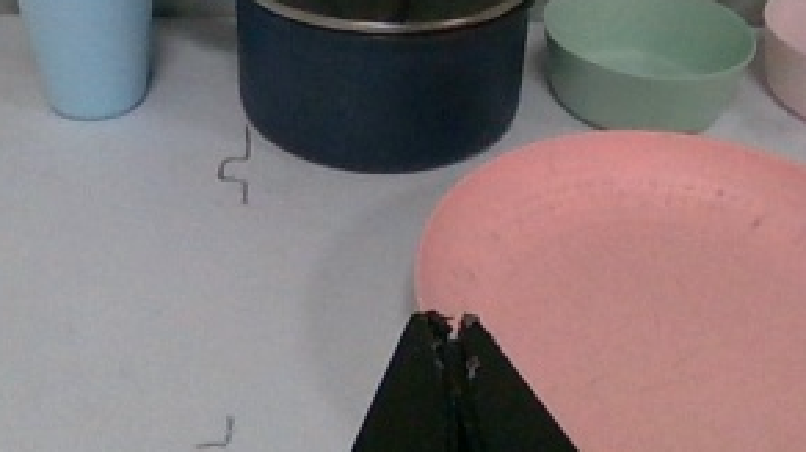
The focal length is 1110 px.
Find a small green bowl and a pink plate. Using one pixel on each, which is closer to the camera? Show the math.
Small green bowl: at (663, 39), depth ≈ 66.6 cm
Pink plate: at (768, 362), depth ≈ 44.5 cm
Depths: 44.5 < 66.6
Answer: pink plate
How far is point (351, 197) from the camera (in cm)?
55.7
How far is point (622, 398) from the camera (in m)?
0.429
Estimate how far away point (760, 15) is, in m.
0.705
